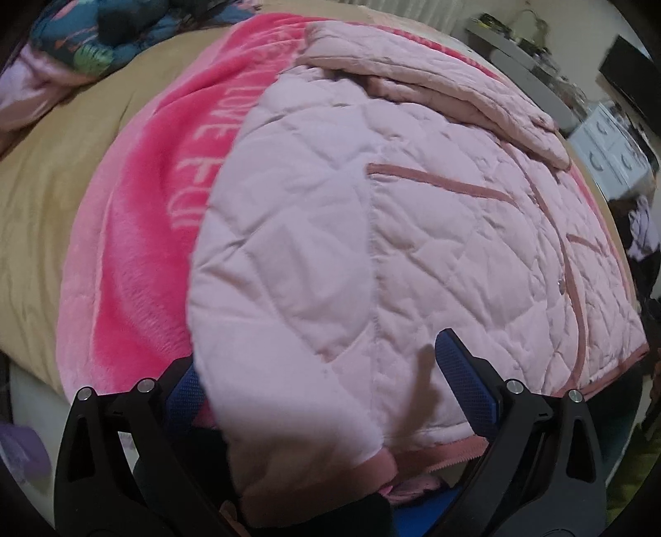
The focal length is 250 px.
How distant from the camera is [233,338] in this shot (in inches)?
3.32

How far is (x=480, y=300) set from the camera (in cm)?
12.5

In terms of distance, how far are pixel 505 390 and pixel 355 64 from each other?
305 mm

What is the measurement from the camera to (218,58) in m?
0.293

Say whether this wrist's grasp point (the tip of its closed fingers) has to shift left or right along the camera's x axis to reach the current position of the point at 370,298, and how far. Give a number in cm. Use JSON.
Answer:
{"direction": "right", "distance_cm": 1.9}

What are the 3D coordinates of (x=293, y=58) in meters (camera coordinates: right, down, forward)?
(-0.059, -0.334, 0.313)

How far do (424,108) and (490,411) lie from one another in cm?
29.2

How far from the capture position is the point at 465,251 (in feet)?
0.440

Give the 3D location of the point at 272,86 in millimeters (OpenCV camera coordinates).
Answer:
(-52, -161, 188)

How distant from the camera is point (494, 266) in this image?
0.134 meters

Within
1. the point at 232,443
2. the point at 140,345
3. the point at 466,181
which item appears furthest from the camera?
the point at 466,181

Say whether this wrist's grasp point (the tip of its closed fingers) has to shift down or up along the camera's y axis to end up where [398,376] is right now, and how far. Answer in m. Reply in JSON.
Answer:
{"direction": "down", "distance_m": 0.018}

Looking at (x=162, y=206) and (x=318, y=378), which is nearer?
(x=318, y=378)

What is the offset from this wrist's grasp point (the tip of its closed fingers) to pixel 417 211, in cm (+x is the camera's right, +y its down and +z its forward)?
(5.1, -6.5, 1.0)

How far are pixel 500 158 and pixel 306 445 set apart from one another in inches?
12.24

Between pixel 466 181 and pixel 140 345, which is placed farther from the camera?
pixel 466 181

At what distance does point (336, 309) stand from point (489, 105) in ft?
1.026

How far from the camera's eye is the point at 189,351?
9.9cm

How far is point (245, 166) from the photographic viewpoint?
0.410 ft

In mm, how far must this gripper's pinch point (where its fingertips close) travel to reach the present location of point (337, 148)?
111

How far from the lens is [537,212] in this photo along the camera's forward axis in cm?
18.7

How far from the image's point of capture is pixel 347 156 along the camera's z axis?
0.151 m

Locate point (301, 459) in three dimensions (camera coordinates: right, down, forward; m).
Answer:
(-0.010, 0.067, 0.067)

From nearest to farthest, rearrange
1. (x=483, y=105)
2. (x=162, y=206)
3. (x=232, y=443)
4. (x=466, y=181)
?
1. (x=232, y=443)
2. (x=162, y=206)
3. (x=466, y=181)
4. (x=483, y=105)

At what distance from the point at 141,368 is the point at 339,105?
0.238 meters

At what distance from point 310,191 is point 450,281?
8.8 cm

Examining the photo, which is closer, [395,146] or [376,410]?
[376,410]
